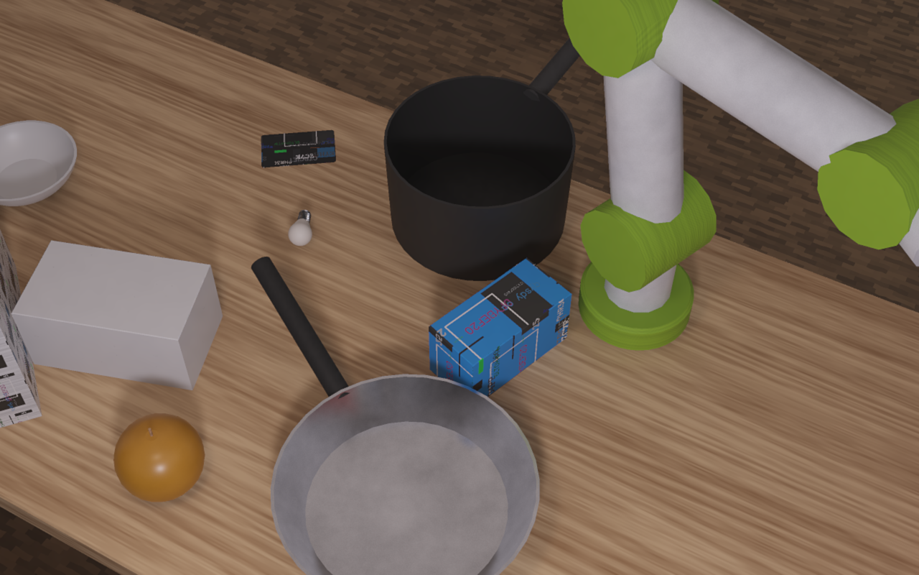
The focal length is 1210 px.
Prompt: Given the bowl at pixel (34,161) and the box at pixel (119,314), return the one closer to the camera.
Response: The box is closer to the camera.

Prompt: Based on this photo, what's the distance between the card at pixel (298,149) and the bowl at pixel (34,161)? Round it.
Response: Looks like 0.3m.

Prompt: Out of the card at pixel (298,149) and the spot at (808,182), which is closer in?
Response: It looks like the card at pixel (298,149) is nearer.

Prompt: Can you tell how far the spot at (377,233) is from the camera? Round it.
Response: Close to 1.3m.

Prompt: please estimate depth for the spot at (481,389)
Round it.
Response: Roughly 1.2m.

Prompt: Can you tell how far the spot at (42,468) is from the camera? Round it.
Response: Approximately 1.1m.

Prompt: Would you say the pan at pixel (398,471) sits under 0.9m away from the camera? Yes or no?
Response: no

